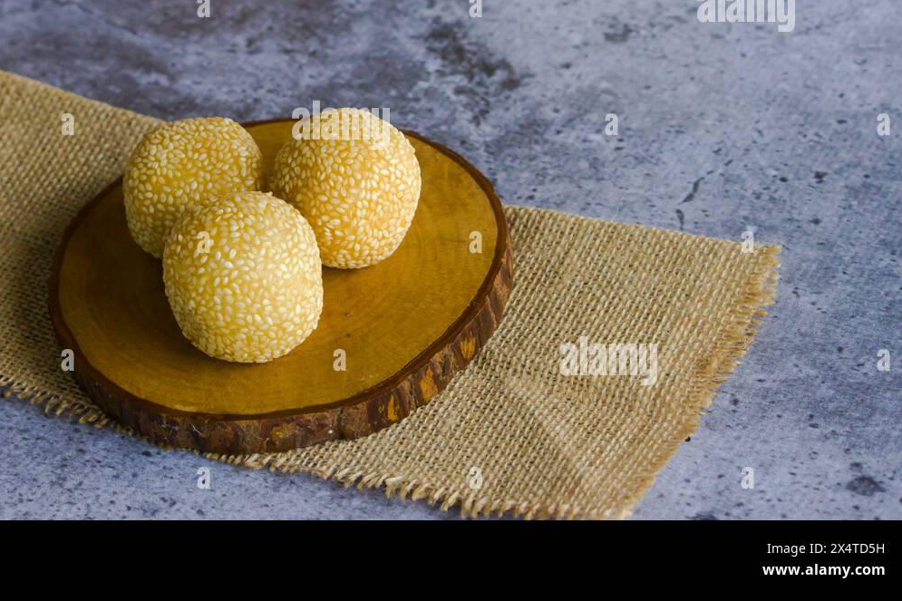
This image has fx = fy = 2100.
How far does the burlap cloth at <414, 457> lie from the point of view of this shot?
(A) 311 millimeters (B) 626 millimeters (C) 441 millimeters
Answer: (B) 626 millimeters
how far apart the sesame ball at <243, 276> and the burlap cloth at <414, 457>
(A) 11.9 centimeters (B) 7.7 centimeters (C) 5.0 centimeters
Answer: (B) 7.7 centimeters
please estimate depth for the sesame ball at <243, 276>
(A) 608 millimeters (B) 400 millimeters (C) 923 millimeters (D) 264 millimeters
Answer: (A) 608 millimeters
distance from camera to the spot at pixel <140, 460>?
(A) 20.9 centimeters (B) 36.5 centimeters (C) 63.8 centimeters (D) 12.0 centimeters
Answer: (C) 63.8 centimeters
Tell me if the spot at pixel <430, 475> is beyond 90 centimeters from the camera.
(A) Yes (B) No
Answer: (B) No
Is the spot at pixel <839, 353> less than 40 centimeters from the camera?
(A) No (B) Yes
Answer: (A) No
